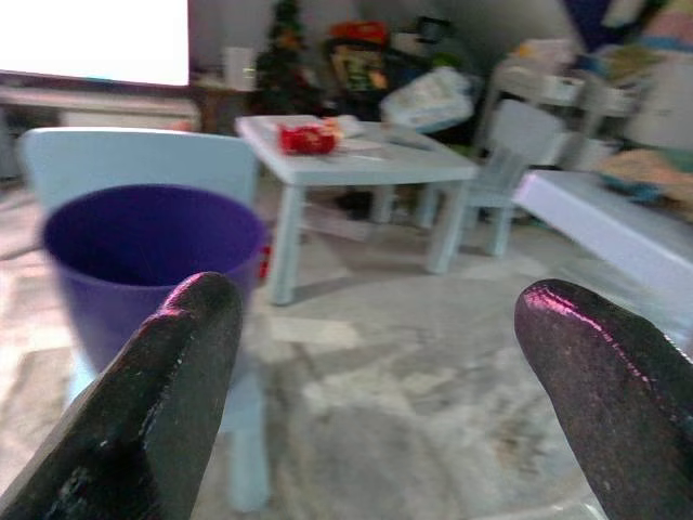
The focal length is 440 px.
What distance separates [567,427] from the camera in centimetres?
8.4

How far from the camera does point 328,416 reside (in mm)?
1058

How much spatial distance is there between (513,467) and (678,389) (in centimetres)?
112.7

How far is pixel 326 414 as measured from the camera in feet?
3.48

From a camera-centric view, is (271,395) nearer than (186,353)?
No

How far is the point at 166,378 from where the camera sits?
63mm

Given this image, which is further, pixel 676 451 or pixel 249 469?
pixel 249 469

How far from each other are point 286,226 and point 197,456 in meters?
1.18

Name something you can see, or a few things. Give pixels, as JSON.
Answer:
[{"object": "bin", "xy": [146, 255]}]

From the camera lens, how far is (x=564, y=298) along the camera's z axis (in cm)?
8.6

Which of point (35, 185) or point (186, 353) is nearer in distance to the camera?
point (186, 353)

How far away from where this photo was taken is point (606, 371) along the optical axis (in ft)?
0.23

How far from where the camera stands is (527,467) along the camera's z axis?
40.63 inches

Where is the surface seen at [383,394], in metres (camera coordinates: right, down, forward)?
(0.091, 0.356, 1.143)

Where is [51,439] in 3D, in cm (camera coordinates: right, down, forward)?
(-4.1, 2.5, 6.0)

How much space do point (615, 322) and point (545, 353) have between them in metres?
0.02

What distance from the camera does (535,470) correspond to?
1.03 meters

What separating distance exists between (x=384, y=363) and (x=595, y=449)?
46.94 inches
